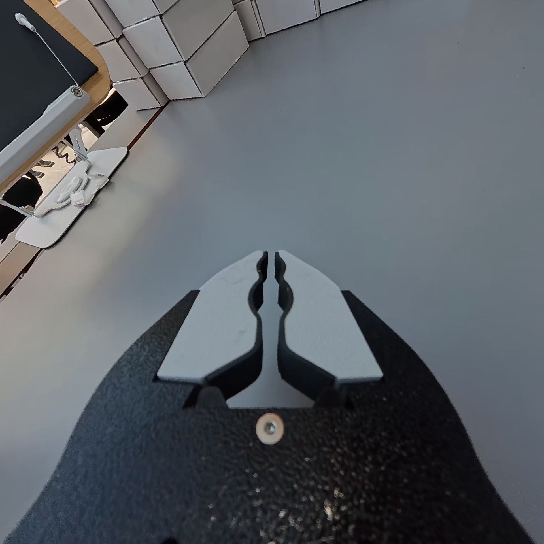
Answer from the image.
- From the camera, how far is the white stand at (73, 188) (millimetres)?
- 400 mm
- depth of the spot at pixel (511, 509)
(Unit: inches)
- 3.7 in
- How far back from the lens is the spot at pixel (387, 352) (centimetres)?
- 7.0 cm
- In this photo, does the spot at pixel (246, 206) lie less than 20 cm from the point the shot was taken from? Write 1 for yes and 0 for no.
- 0
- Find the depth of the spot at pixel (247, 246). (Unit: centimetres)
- 21.4 cm
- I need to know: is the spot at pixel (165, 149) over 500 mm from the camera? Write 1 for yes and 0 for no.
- 0
